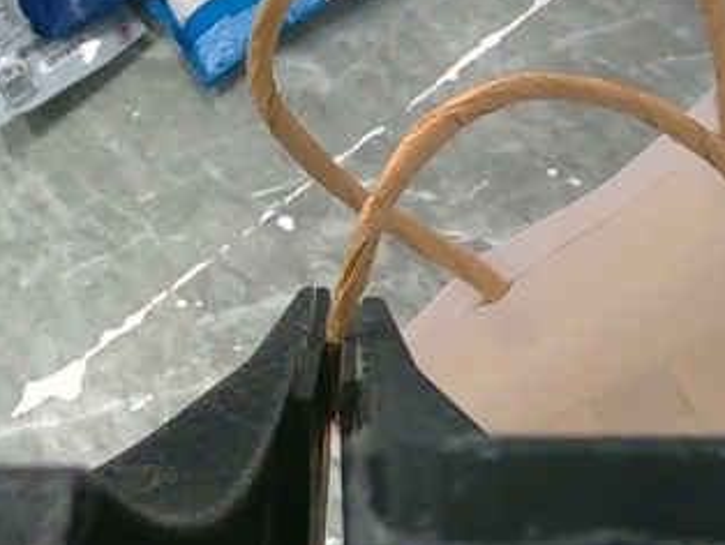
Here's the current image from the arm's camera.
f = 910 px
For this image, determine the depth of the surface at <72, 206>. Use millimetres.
about 451 mm
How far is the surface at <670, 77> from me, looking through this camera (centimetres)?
about 38.7 cm
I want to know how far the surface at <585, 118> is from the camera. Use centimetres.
about 39.3 cm
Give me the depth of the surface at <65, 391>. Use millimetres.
about 423 mm
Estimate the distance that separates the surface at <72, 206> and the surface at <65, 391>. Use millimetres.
about 92 mm
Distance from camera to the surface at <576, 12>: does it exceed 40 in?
no
